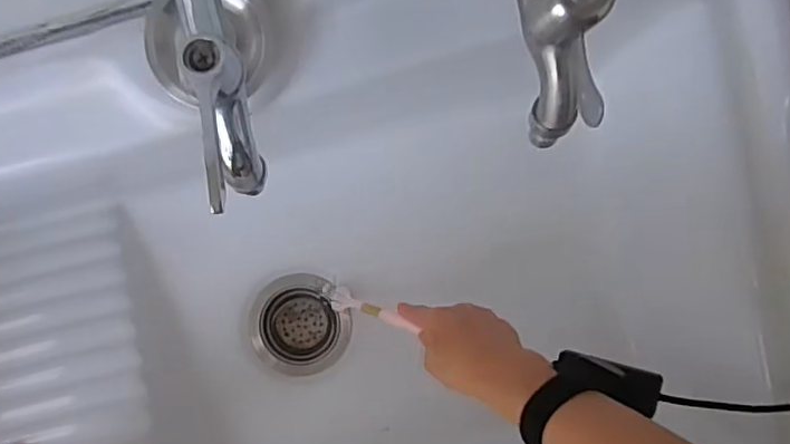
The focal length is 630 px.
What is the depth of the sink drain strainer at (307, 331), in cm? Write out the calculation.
Opposite edges: (300, 273), (300, 376)
Physical span ~ 11.4 cm
Apparent span = 376 - 273 = 103 px
Distance from the camera = focal length * physical span / apparent span = 630 * 11.4 / 103 = 69.7 cm
